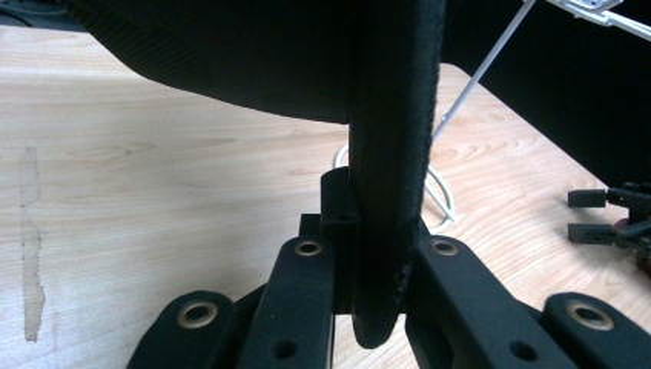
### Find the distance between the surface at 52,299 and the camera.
The surface at 52,299 sits about 7.3 in away.

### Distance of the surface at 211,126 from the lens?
It's roughly 12.8 in from the lens.

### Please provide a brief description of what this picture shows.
A black gripper holds a dark, fabric-like object above a light wood-grain tabletop, with a white cable behind it and part of another black mechanical device at the right.

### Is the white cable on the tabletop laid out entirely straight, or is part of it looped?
Part of the white cable is looped.

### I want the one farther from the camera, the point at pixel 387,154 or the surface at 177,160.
The surface at 177,160 is farther.

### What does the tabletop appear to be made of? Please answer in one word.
Wood

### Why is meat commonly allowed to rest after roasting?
Resting allows the juices to be retained more fully when the meat is carved.

